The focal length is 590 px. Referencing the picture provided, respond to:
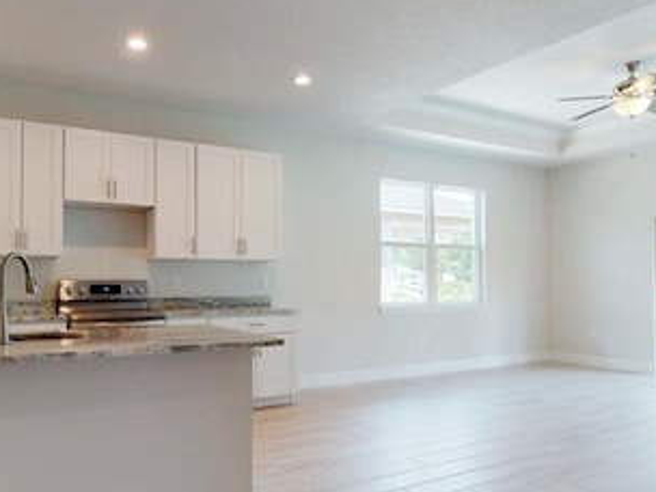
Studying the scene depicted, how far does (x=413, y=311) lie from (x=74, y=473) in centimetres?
507

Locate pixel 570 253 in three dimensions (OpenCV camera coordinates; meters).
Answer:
(3.16, 0.10, 8.21)

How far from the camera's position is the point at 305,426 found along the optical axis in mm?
4608

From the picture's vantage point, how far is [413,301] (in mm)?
7089

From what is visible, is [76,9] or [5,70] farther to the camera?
[5,70]

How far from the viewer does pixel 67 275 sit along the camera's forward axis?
15.4ft

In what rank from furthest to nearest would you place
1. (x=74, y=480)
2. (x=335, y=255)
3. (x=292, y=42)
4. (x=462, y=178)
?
(x=462, y=178), (x=335, y=255), (x=292, y=42), (x=74, y=480)

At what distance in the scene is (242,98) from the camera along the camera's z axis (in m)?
5.02

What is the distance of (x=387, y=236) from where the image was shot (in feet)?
22.7

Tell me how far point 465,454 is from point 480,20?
274cm

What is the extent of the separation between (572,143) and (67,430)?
275 inches

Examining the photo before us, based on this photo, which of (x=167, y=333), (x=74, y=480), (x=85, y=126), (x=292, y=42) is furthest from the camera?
(x=85, y=126)

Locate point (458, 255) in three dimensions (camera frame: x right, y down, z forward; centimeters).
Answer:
(160, 12, 764)

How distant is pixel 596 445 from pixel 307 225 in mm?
3217

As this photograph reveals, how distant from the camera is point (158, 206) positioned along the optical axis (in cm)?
489

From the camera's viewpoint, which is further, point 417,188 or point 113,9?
point 417,188

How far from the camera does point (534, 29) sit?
373 centimetres

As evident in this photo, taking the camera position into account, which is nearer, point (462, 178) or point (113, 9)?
point (113, 9)

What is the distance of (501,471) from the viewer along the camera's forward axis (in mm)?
3710

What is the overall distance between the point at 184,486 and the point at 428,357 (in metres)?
4.84

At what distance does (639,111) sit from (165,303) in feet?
14.4

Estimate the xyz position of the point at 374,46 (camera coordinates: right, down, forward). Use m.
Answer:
(0.29, -1.32, 3.96)

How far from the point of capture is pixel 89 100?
4828 millimetres
